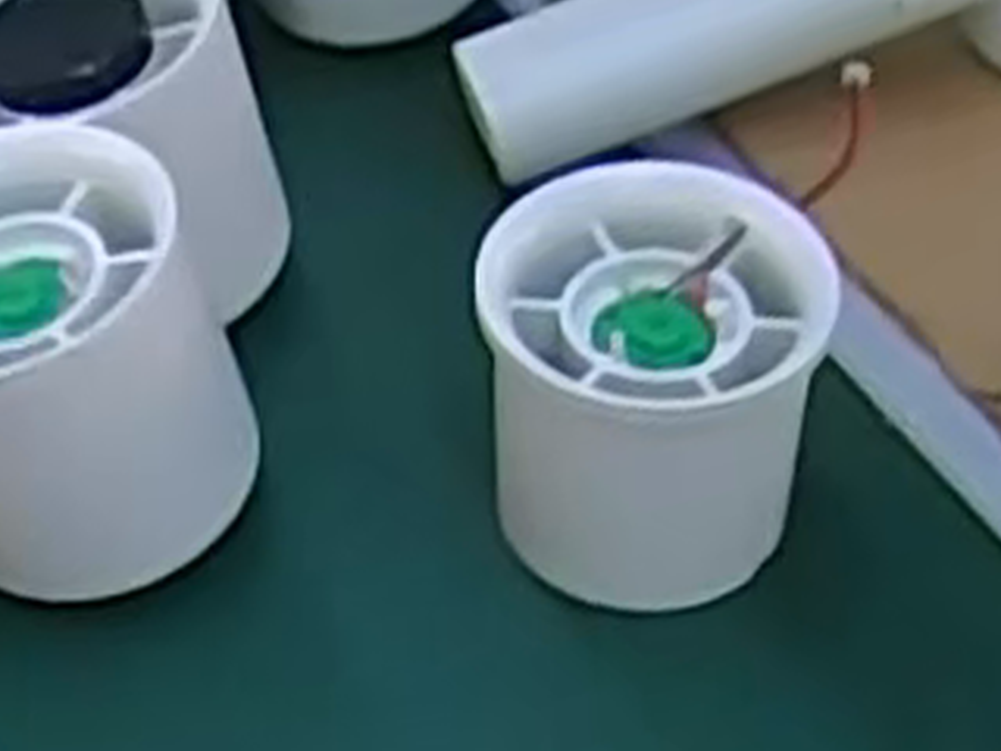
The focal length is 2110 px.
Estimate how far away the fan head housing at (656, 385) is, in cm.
35.0
